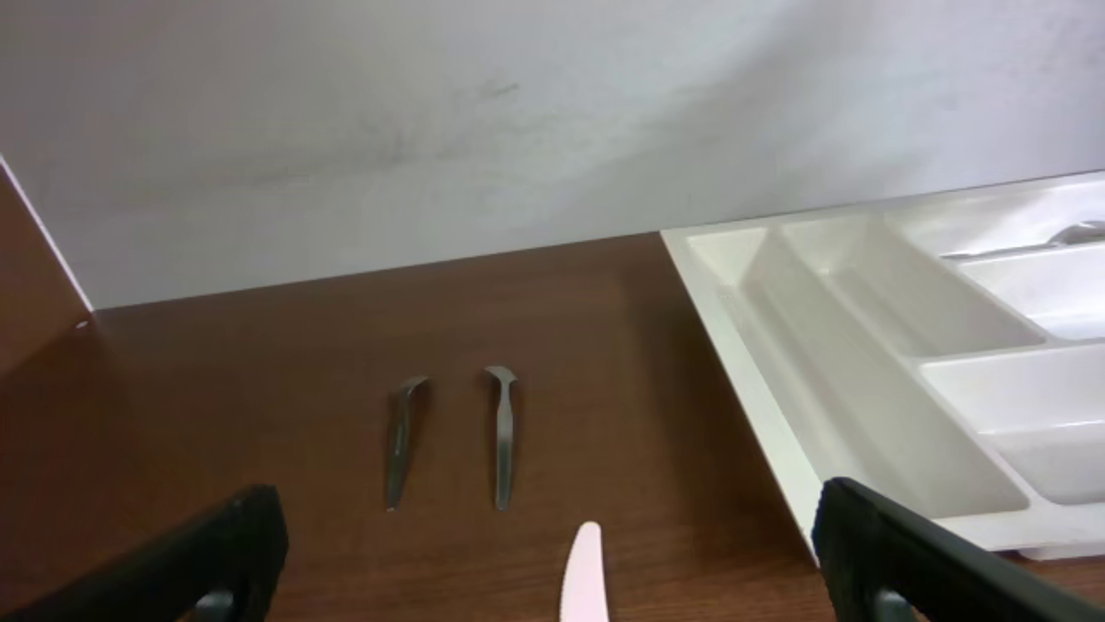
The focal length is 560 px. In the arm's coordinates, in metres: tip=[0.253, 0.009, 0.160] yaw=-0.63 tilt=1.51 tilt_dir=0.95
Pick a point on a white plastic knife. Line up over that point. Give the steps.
White plastic knife: pixel (584, 584)
Going straight down, the gripper lands: below the picture
Offset right in the picture ≈ -0.008 m
Offset up in the picture ≈ 0.102 m
Picture right, in the arm's axes = (cos(yaw), sin(yaw)) = (cos(-0.63), sin(-0.63)) = (0.808, -0.589)
Picture up, in the arm's axes = (-sin(yaw), cos(yaw)) = (0.589, 0.808)
Move = offset right · picture right + offset up · picture up = -0.008 · (0.808, -0.589) + 0.102 · (0.589, 0.808) = (0.054, 0.087) m
Target = tip + move = (0.253, 0.009) + (0.054, 0.087) = (0.307, 0.096) m
Distance to move = √(0.054² + 0.087²) = 0.102 m
Lined up before the move (within 0.02 m)? 0.102 ≥ 0.02, so no
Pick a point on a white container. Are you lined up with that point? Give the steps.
White container: pixel (903, 320)
Going straight down, the gripper lands: below the picture
Offset right in the picture ≈ 0.236 m
Offset up in the picture ≈ 0.287 m
Picture right, in the arm's axes = (cos(yaw), sin(yaw)) = (cos(-0.63), sin(-0.63)) = (0.808, -0.589)
Picture up, in the arm's axes = (-sin(yaw), cos(yaw)) = (0.589, 0.808)
Move = offset right · picture right + offset up · picture up = 0.236 · (0.808, -0.589) + 0.287 · (0.589, 0.808) = (0.360, 0.093) m
Target = tip + move = (0.253, 0.009) + (0.360, 0.093) = (0.613, 0.102) m
Distance to move = √(0.360² + 0.093²) = 0.372 m
Lined up (within 0.02 m)? 0.372 ≥ 0.02, so no
